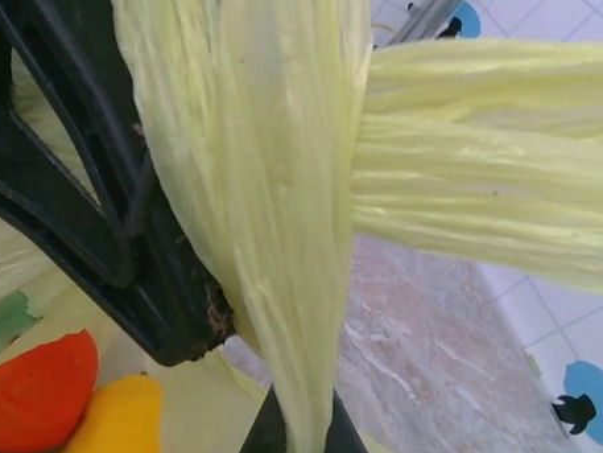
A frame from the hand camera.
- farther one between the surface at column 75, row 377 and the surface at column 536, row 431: the surface at column 536, row 431
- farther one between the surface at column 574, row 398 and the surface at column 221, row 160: the surface at column 574, row 398
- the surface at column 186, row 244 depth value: 7cm
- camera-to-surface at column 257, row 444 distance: 7cm
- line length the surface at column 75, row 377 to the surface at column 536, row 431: 46cm
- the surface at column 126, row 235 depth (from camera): 7cm
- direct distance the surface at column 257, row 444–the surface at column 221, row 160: 4cm
